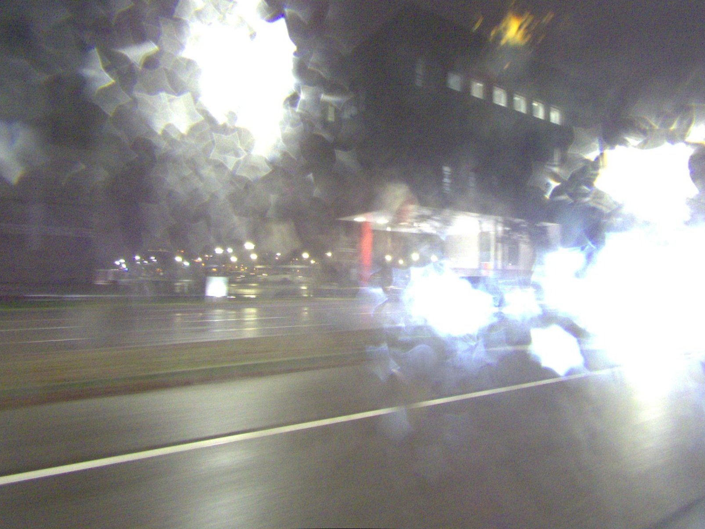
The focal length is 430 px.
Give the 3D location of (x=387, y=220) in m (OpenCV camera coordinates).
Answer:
(2.45, -2.94, 30.36)

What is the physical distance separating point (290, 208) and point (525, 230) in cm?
1989

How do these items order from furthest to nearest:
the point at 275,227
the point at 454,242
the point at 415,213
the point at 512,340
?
1. the point at 454,242
2. the point at 275,227
3. the point at 415,213
4. the point at 512,340

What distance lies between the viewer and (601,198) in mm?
39419

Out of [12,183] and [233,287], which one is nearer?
[233,287]

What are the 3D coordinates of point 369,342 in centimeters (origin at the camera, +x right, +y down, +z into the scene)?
(30, 129, 749)

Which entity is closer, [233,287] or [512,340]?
[512,340]

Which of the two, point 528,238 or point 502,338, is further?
point 528,238

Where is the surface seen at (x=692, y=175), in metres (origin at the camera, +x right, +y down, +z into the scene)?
(15.25, -3.85, 19.68)

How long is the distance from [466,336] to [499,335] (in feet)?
2.80

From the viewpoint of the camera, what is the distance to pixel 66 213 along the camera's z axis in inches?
1518

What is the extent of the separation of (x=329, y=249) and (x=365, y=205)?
849 cm

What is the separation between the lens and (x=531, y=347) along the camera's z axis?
8464mm

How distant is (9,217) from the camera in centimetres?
3625

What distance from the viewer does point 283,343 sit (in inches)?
279

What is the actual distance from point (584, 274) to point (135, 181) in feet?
160

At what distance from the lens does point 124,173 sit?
19019 millimetres

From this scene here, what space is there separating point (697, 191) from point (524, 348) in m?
17.1

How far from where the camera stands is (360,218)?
48317mm

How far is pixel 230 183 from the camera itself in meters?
23.0

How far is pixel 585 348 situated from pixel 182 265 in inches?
927

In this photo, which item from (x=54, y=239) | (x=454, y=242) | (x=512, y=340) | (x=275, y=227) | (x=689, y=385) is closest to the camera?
(x=512, y=340)

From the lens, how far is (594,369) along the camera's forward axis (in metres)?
6.67
